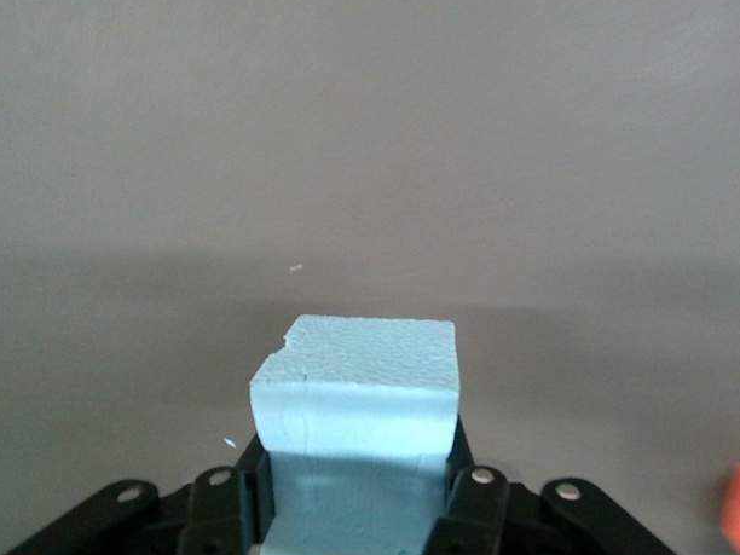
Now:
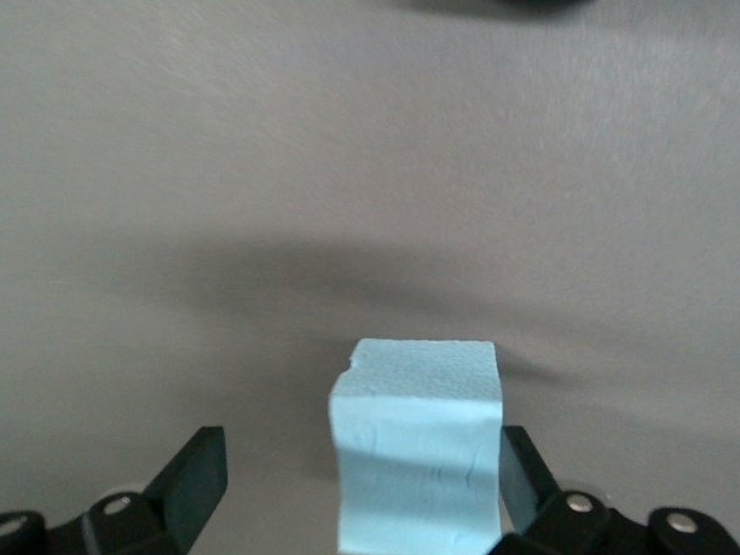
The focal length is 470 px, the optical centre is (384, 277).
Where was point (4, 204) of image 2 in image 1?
[493, 109]
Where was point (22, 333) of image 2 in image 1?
[496, 217]
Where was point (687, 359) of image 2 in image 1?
out of view
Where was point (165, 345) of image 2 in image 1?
[623, 208]
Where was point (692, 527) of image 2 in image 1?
on the gripper
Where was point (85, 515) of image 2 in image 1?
on the gripper
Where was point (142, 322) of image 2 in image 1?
[605, 192]
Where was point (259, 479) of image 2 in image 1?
[688, 305]
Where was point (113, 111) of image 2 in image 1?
[601, 20]
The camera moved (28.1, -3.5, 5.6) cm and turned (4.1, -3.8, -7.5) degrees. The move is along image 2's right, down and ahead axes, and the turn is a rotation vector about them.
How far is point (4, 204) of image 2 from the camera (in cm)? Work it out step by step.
In image 1: (493, 109)
Lens distortion: small
Corrected for the turn = (493, 109) rotated by (-4.1, 3.8, 7.5) degrees = (543, 161)
Parallax in x = 543 - 4 = 539 px
Pixels from centre = 543 - 384 = 159 px
Depth = (focal length × move right - pixels from centre × move ahead) / parallax = (470 × 28.1 - 159 × 5.6) / 539 = (13207 - 890.4) / 539 = 12316.6 / 539 = 22.9 cm
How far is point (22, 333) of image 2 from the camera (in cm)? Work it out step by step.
In image 1: (496, 217)
Lens distortion: small
Corrected for the turn = (496, 217) rotated by (-4.1, 3.8, 7.5) degrees = (534, 267)
Parallax in x = 534 - 22 = 512 px
Pixels from centre = 534 - 384 = 150 px
Depth = (focal length × move right - pixels from centre × move ahead) / parallax = (470 × 28.1 - 150 × 5.6) / 512 = (13207 - 840) / 512 = 12367 / 512 = 24.2 cm
